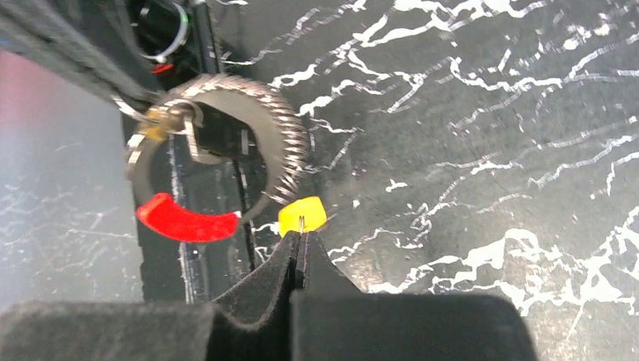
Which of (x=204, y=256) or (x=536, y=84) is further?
(x=204, y=256)

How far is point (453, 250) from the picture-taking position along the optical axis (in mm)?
278

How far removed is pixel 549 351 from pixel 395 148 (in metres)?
0.178

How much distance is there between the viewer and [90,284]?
1.281 ft

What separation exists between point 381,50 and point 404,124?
2.79 inches

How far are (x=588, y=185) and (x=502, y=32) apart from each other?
132 millimetres

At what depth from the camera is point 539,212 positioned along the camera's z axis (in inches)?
10.39

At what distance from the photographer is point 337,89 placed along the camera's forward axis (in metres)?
0.338

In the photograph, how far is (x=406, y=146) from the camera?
306 millimetres

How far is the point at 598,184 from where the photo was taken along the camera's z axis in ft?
0.838

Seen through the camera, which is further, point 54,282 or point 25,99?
point 25,99

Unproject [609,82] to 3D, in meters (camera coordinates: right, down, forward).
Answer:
(0.203, -0.069, 0.266)

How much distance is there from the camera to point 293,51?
14.24 inches

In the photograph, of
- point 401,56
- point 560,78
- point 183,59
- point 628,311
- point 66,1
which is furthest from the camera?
point 183,59

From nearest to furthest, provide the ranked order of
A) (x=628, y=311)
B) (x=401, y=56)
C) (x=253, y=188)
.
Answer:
(x=628, y=311) < (x=401, y=56) < (x=253, y=188)

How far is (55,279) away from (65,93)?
8.75 inches

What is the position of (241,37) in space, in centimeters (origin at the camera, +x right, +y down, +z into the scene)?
(-7.9, -14.4, 38.7)

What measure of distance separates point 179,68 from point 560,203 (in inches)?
14.54

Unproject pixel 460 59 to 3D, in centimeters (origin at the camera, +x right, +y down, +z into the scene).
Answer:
(11.2, -9.7, 30.6)

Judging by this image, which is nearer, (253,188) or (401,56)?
(401,56)

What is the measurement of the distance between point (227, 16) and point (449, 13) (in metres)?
0.221

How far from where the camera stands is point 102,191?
0.410 metres

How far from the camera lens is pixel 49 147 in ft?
1.494
